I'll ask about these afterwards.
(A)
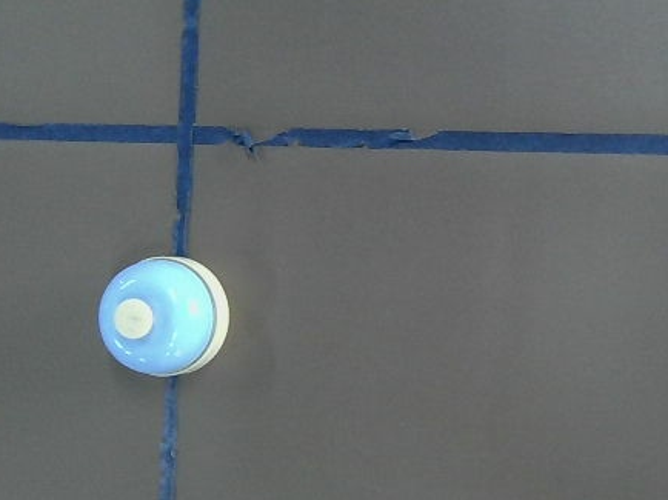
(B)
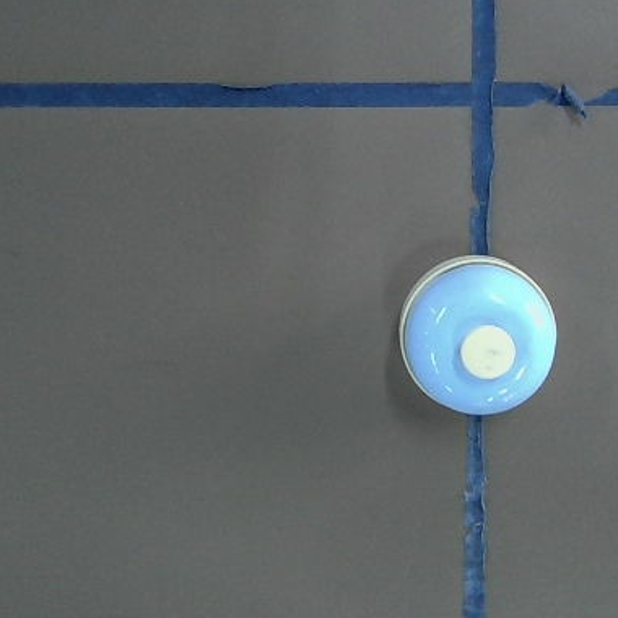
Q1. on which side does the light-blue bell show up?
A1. Right.

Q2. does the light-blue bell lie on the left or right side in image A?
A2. Left.

